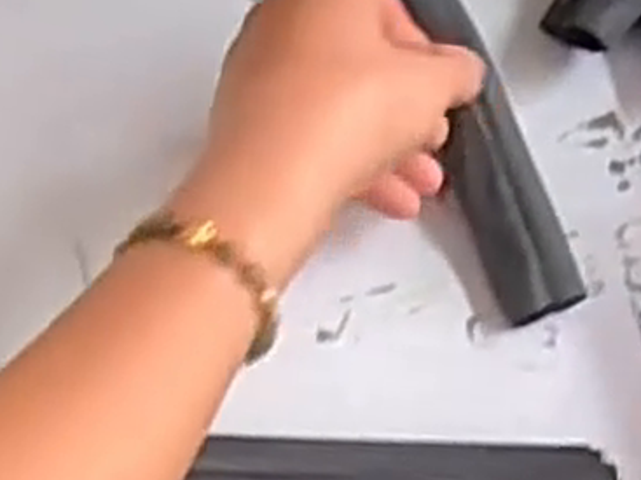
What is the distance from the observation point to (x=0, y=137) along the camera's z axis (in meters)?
0.540

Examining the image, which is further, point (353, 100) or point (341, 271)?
point (341, 271)

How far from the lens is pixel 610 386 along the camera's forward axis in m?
0.495

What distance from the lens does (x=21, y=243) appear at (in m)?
0.518

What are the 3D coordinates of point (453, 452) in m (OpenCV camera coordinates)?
(0.044, 0.071, 0.447)

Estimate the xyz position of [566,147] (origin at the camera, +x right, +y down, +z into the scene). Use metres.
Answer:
(0.097, -0.037, 0.529)

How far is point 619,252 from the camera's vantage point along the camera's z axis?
51.4 centimetres

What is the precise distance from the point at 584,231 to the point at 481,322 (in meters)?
0.055

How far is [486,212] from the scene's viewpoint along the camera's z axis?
1.650 ft

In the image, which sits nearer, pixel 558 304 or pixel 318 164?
pixel 318 164

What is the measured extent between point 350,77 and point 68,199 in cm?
15.5

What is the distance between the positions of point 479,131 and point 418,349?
85 millimetres

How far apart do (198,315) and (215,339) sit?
0.033 feet

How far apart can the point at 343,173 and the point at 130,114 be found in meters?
0.149

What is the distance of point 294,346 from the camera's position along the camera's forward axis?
0.508 meters

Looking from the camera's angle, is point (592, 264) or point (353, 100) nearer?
point (353, 100)

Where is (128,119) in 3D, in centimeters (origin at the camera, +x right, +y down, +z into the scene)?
(-7.3, -4.6, 52.8)

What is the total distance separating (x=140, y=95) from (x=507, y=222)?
15.1 cm

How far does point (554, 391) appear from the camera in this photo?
0.494 metres

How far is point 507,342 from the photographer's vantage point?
50.3 cm

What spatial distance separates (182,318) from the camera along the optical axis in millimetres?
356
